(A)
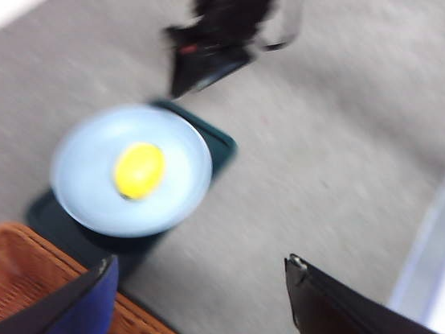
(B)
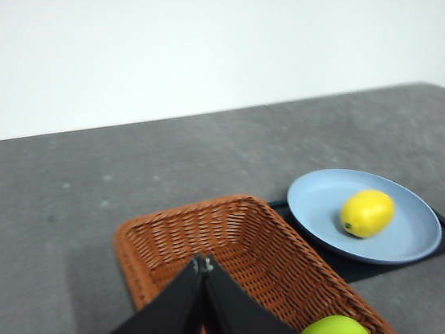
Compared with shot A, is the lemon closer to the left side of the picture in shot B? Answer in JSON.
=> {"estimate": "no"}
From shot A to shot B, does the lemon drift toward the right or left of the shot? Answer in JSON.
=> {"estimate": "right"}
